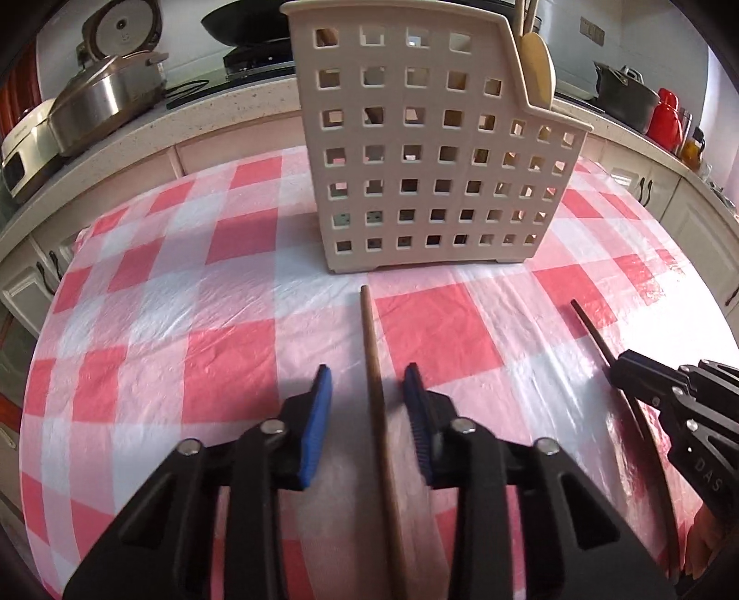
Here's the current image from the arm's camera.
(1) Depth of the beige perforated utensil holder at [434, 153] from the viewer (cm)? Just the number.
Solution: 11.4
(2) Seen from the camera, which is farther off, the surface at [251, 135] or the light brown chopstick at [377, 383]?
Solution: surface at [251, 135]
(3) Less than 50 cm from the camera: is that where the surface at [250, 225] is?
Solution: yes
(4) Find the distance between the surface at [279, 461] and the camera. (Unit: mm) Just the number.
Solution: 68
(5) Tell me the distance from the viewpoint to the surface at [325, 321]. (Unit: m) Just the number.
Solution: 0.153
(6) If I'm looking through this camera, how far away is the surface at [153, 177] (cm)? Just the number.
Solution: 27.0
